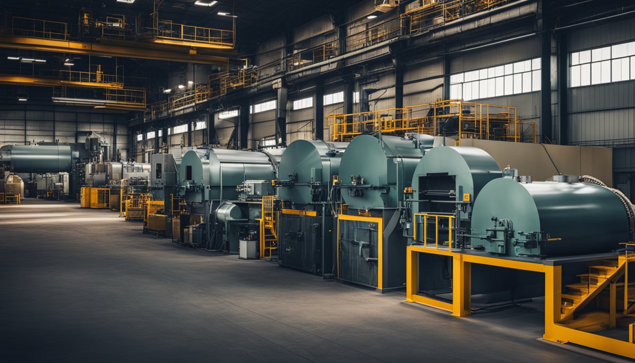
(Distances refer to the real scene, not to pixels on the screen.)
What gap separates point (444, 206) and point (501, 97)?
1475 cm

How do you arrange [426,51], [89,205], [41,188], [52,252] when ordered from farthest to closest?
[41,188], [89,205], [426,51], [52,252]

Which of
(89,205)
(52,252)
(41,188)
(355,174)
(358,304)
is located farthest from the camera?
(41,188)

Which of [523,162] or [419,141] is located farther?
[523,162]

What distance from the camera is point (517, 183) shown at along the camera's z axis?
857cm

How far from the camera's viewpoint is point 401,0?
28172 mm

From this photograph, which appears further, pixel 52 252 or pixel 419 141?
pixel 52 252

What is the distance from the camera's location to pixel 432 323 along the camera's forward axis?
9.12 meters

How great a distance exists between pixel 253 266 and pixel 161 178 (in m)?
10.5

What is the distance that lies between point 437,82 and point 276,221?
44.2ft

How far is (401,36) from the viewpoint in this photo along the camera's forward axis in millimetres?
25891

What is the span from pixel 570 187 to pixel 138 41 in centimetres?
2587

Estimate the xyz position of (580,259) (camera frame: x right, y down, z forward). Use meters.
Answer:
(4.13, 1.22, 8.33)

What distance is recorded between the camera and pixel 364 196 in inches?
487

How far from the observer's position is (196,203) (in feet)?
65.8

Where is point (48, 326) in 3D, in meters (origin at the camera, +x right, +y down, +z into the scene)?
(-4.46, 2.40, 8.80)

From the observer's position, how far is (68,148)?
48062 millimetres

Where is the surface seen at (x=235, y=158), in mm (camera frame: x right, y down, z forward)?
(-3077, -878, 19922)

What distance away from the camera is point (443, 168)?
10469mm

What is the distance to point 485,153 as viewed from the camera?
10.6 m

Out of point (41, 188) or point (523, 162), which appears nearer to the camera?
point (523, 162)

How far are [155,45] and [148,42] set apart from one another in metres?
0.45

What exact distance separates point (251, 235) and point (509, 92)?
13.8m
